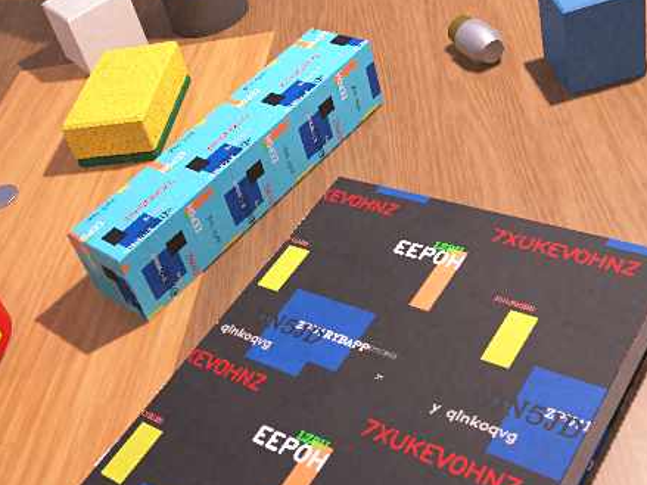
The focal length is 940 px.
The camera sees the coin seen at [0, 196] at a depth of 57 cm.
As far as I can tell, the cube seen at [93, 21] is 64 cm from the camera.
The depth at the sponge seen at [127, 105] is 56 cm.
The segment joining the cube seen at [93, 21] and the sponge seen at [127, 105] has a length of 12 cm.
The plug seen at [476, 39] sits 55 cm from the camera.
